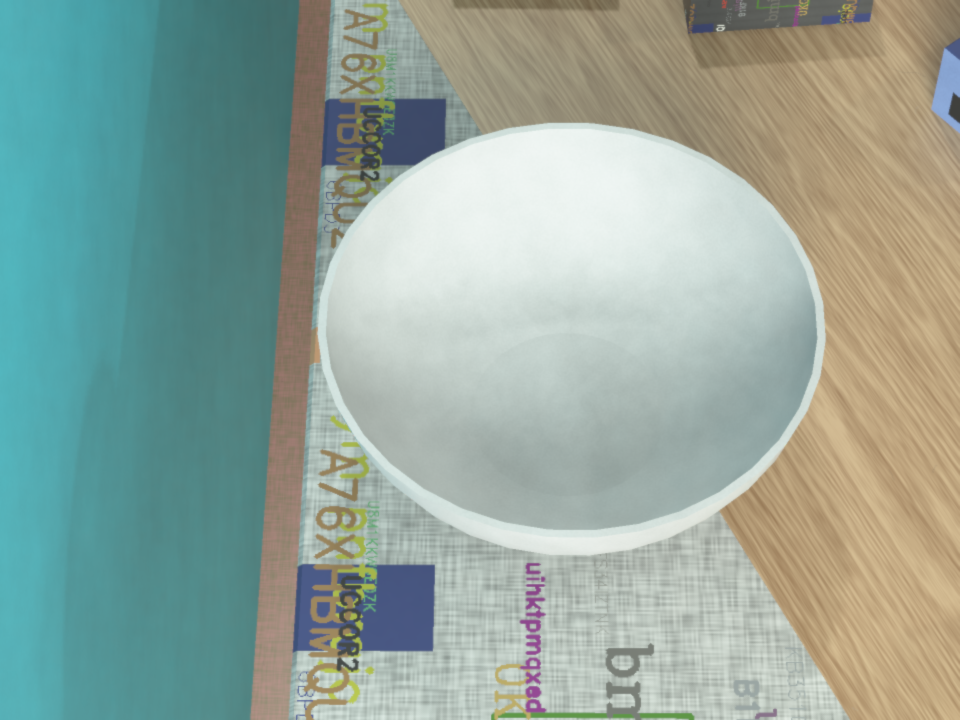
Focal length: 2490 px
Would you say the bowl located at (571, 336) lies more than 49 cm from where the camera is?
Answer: Yes
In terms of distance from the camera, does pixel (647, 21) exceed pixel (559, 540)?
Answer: Yes
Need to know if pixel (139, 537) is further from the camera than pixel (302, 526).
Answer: Yes
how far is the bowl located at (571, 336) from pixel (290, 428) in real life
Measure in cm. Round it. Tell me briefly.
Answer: Close to 76 cm.
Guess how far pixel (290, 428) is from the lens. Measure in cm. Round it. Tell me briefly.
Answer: About 173 cm from the camera.
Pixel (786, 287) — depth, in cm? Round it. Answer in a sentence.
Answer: That's 94 cm.
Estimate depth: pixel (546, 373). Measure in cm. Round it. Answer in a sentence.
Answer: The camera is 98 cm from pixel (546, 373).
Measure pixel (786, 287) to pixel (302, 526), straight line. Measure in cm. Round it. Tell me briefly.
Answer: About 21 cm.
